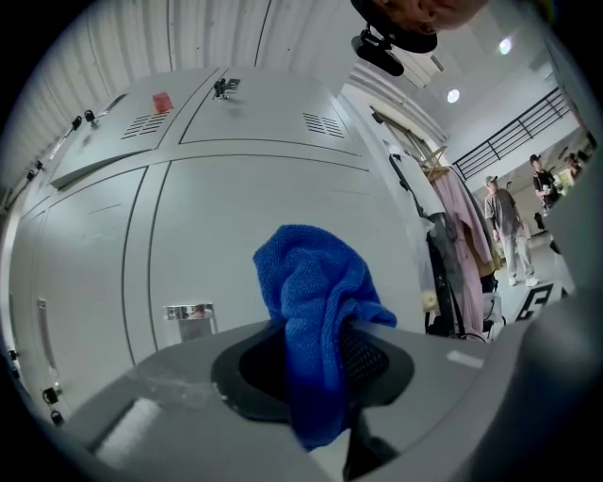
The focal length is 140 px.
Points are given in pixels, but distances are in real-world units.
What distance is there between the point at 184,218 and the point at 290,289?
0.327ft

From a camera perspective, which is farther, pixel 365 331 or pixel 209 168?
pixel 209 168

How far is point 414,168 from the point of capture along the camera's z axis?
603 mm

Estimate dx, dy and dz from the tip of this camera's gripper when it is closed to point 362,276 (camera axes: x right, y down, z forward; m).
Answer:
(0.033, -0.030, -0.014)

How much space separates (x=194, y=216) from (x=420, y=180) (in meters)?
0.89

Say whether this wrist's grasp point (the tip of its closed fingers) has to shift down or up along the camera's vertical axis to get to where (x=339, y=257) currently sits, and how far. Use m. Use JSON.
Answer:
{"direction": "up", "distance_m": 0.044}

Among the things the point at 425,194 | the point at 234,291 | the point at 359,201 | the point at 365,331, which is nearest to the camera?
the point at 365,331

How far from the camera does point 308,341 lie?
0.08m

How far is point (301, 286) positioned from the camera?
0.08m

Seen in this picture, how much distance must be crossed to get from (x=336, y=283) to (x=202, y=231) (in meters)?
0.11

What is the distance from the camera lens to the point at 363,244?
14.2 centimetres

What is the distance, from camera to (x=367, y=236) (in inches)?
5.80

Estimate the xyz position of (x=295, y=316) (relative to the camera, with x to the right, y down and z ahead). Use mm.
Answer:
(-6, 46, 83)

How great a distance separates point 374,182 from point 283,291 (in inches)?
7.41

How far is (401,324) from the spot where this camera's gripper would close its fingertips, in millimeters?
116

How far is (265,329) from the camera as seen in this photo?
7.6cm

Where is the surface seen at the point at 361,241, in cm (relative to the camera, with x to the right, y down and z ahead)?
(5.9, -0.2, 14.2)

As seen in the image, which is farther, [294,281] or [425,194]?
[425,194]

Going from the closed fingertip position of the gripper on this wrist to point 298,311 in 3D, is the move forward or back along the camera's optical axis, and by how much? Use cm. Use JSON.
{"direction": "back", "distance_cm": 2.7}

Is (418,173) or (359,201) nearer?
(359,201)

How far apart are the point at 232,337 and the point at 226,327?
1.15 inches

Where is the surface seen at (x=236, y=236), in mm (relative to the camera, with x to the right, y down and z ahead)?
(-52, -5, 104)

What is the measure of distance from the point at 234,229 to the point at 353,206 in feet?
0.41

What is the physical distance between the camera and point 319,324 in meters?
0.08

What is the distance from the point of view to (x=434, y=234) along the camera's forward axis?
1.560 feet

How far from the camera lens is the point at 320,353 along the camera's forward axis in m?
0.08

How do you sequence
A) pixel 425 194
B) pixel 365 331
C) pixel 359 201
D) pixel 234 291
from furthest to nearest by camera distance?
1. pixel 425 194
2. pixel 359 201
3. pixel 234 291
4. pixel 365 331
